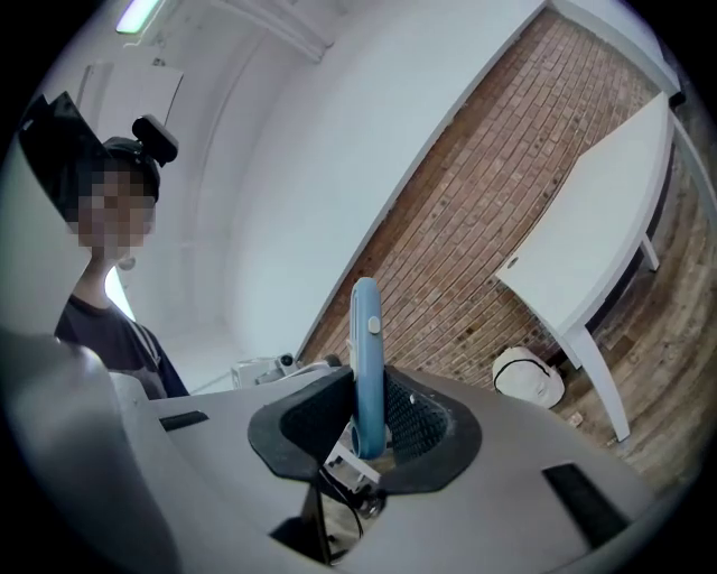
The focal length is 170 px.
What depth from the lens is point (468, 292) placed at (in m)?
0.83

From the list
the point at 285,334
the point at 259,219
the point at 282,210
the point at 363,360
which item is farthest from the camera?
the point at 285,334

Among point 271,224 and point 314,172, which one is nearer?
point 314,172

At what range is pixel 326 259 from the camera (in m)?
1.08

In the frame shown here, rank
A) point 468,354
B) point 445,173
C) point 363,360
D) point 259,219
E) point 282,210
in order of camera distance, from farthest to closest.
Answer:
point 259,219
point 282,210
point 468,354
point 445,173
point 363,360

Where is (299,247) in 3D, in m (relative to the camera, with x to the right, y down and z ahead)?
(-0.472, -0.295, 1.180)

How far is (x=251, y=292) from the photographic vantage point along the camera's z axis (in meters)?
1.73

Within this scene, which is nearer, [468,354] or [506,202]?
[506,202]

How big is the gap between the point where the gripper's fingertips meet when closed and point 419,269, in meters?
0.90

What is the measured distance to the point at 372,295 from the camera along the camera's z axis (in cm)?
11.3

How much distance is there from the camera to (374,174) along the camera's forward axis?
2.605 ft

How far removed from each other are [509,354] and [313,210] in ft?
4.70

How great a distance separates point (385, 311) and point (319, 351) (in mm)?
875

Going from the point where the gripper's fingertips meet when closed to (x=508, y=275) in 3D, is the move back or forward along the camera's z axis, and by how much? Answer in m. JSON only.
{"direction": "forward", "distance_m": 0.448}

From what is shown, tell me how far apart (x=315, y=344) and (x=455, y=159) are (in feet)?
5.86

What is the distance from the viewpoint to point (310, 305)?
4.132 ft

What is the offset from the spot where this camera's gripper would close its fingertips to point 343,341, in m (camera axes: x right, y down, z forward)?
(-0.166, 0.398, 1.264)

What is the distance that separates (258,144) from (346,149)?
1.16 meters

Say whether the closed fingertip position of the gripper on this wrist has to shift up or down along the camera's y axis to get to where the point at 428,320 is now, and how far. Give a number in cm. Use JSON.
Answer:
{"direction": "down", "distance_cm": 14.4}

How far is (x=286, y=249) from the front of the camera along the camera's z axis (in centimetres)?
126.0

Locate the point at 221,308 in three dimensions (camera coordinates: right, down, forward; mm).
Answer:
(-2561, 385, 2498)

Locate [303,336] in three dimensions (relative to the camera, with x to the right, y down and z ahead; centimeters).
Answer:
(-53.9, 43.7, 141.5)

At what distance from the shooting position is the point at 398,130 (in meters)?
0.67

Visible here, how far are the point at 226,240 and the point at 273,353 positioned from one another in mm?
1573

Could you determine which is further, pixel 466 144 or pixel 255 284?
pixel 255 284

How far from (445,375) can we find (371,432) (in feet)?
3.83

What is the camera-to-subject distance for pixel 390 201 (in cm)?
83.8
